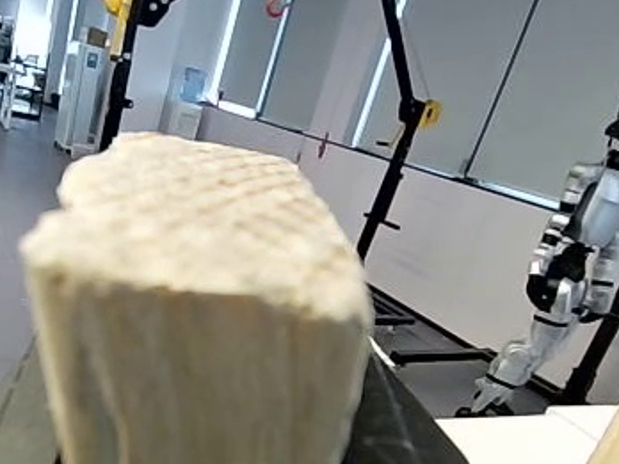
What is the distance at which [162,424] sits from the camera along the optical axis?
0.052m

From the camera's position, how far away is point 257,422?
0.054 m

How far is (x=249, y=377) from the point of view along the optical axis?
5.3cm

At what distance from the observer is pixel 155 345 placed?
50mm

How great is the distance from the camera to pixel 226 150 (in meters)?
0.084

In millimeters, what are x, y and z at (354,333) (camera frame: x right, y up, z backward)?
(4, -10, -56)

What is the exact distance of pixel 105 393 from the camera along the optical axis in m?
0.050

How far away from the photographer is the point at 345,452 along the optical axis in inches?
2.47

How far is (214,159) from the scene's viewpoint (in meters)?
0.079

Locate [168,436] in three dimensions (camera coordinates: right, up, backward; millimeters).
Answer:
(-14, -21, -53)

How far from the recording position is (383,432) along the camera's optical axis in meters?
0.067

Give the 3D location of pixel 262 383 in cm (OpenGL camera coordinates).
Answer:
(-0.5, -1.5, -5.3)
